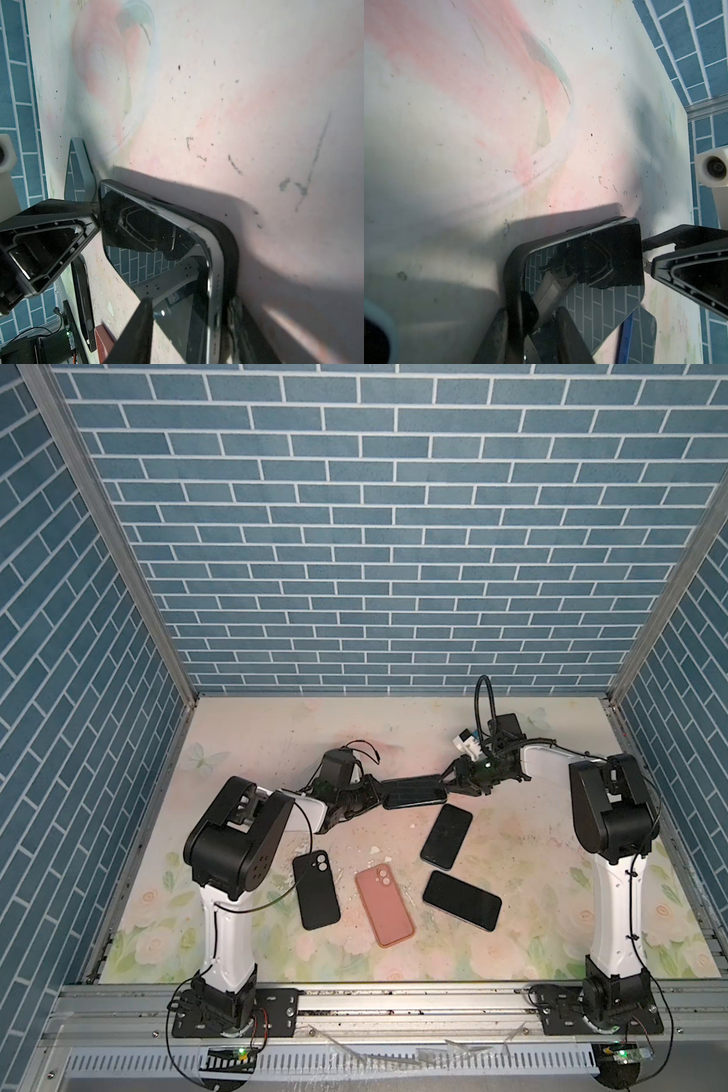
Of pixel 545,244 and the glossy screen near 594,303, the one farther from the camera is the glossy screen near 594,303.
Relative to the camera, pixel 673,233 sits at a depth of 201 millimetres.
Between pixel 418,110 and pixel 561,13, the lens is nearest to pixel 418,110.
